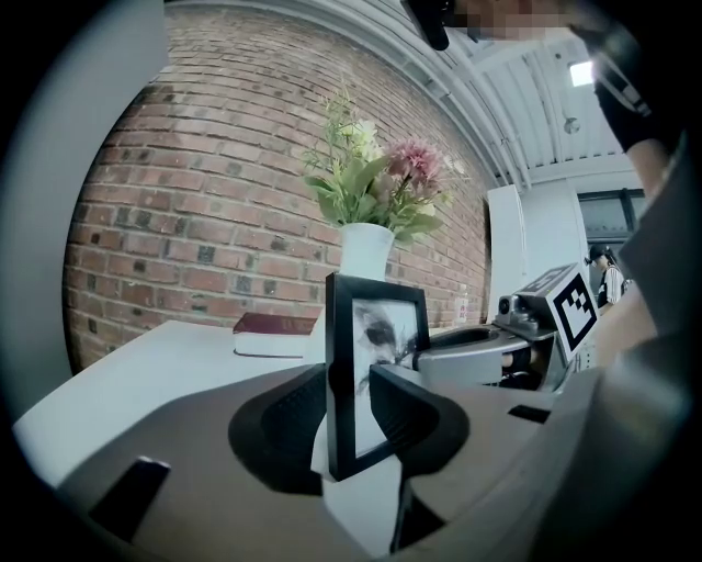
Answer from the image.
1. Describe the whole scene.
A gripper with dark fingers holds a black picture frame over a white surface, with a book and a white vase of flowers behind it. A brick wall runs along the back, and a second device with a black and white square marker is on the right. Part of a person shows at the upper right, and another person is visible in the background.
2. The white vase at [365, 251] or the dark red book at [276, 328]: which one is nearer the camera?
It's the white vase.
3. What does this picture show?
It shows a wide-angle view of a gripper holding a black picture frame in front of a vase of flowers and a brick wall.
4. What's the range from the camera to the point at [416, 303]? Round it.
Estimated at 16 cm.
5. The point at [502, 276] closer than the point at [233, 242]? (Y/N)
N
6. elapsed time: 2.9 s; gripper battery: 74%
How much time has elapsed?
The elapsed time is 2.9 s.
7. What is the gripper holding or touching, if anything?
The gripper is holding a black picture frame between its two dark fingers.
